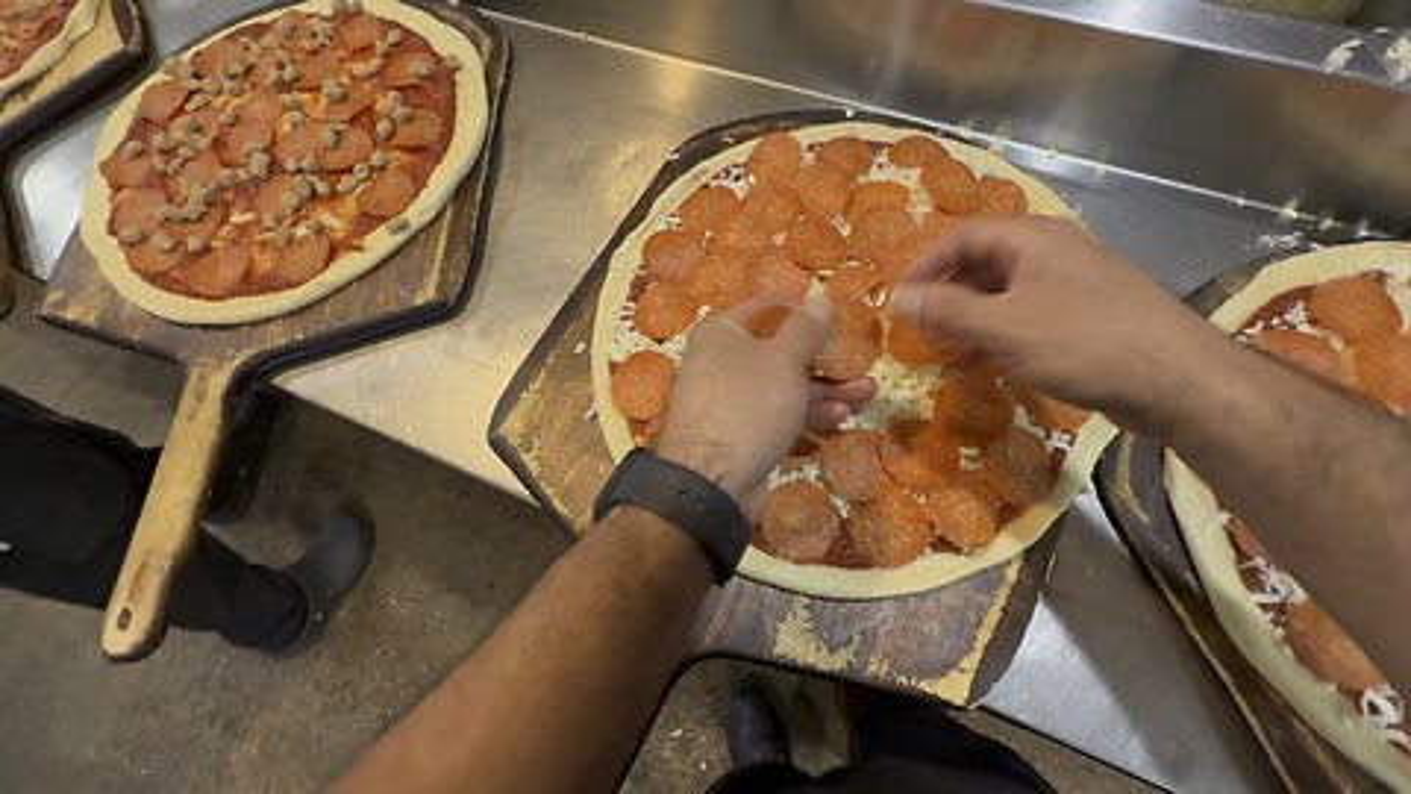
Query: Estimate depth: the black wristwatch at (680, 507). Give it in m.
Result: 0.809 metres
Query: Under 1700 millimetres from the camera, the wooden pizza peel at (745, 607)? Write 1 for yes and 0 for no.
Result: 1
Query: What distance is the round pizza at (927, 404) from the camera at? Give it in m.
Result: 0.988 metres
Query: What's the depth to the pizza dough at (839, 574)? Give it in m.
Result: 0.955 metres
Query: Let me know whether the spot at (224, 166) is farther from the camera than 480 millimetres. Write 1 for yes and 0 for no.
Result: 1
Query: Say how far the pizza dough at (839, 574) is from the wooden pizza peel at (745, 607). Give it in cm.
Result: 6.1 centimetres
